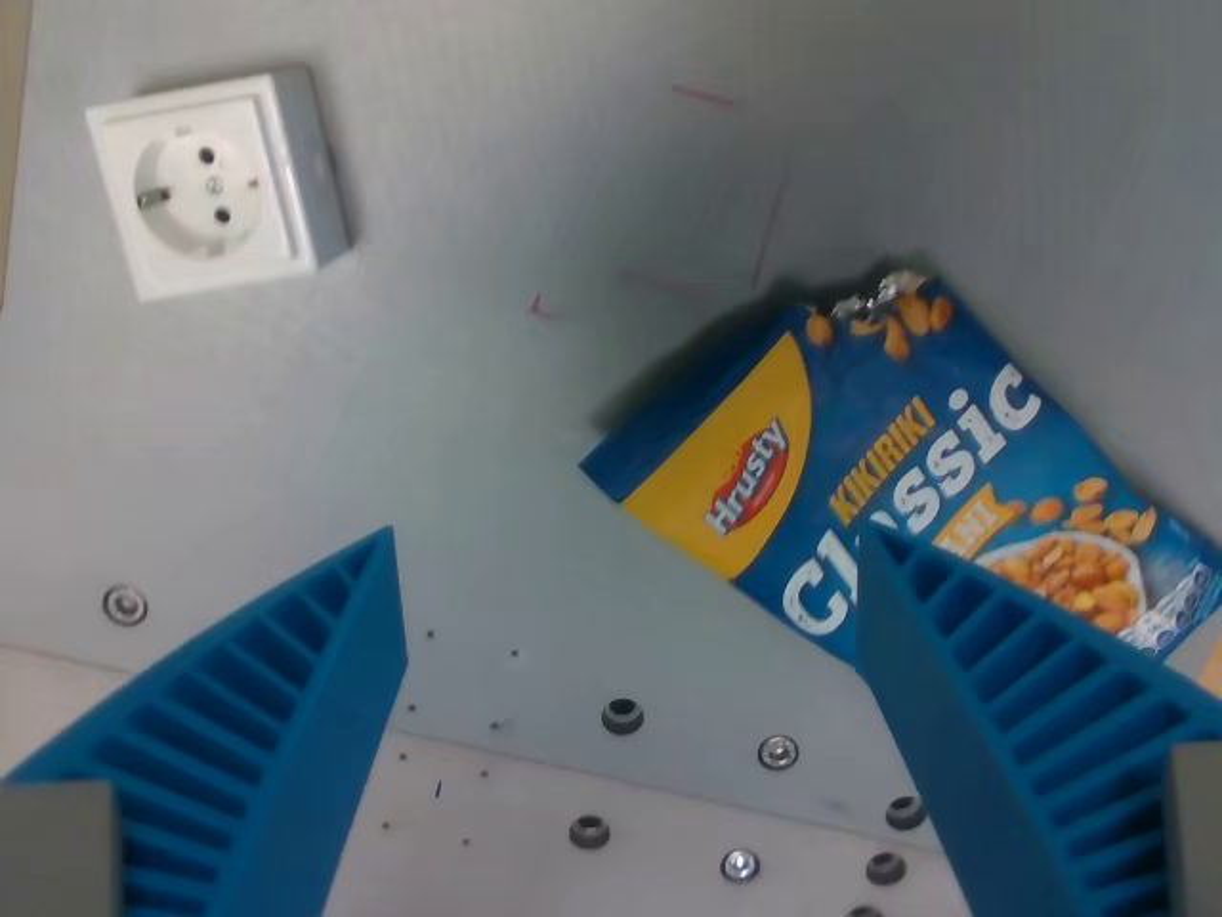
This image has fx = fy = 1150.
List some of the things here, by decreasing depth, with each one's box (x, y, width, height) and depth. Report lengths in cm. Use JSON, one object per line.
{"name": "blue snack bag", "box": [582, 271, 640, 392], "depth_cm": 42.3}
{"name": "white power socket", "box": [86, 69, 263, 231], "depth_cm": 38.2}

